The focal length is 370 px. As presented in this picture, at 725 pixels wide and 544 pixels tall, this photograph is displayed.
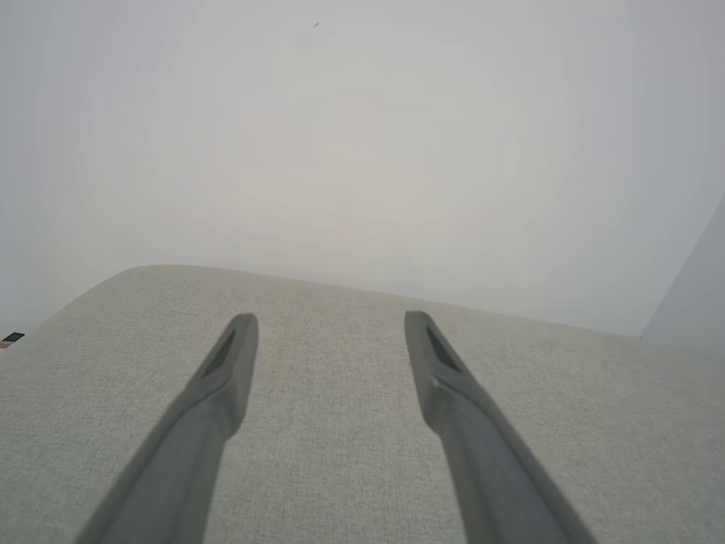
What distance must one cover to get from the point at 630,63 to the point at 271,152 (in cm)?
54.4

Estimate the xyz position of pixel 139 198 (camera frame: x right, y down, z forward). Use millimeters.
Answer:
(-382, -126, 602)

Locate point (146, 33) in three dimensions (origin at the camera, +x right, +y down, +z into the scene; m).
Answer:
(-0.303, -0.337, 0.482)

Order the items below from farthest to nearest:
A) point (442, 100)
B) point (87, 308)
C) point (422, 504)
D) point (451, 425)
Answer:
1. point (442, 100)
2. point (87, 308)
3. point (422, 504)
4. point (451, 425)

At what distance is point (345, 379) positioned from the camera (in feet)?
1.049

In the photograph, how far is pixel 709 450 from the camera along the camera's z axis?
30.9cm

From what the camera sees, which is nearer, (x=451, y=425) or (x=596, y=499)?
(x=451, y=425)

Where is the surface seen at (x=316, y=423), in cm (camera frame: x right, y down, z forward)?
(-3.4, 11.3, 27.8)

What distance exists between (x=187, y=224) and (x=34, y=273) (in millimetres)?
335

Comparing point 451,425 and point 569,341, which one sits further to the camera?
point 569,341

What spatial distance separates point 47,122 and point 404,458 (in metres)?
0.705

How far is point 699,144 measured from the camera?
0.597m

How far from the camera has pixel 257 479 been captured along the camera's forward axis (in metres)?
0.236

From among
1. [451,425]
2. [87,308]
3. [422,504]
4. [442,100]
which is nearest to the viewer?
[451,425]

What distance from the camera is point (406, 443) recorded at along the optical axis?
0.905 feet

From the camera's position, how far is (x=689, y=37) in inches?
20.30

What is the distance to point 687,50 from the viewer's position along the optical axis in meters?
0.525

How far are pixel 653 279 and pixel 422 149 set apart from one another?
1.634 feet

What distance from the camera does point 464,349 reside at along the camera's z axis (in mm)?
378

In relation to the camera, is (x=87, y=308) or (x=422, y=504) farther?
(x=87, y=308)

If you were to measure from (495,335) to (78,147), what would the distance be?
26.75 inches

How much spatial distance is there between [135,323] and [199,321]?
0.063 m

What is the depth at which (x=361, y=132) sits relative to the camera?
569mm
